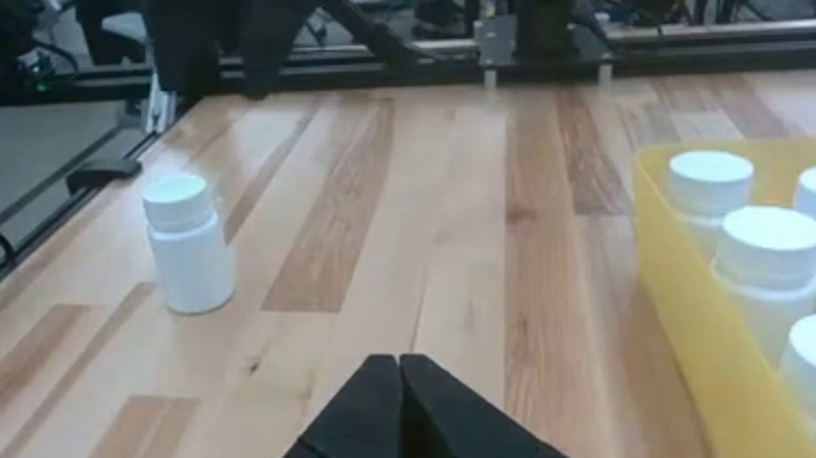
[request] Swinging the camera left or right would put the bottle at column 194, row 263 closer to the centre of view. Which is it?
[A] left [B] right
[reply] A
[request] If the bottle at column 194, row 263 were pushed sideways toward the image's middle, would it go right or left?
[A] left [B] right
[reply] B
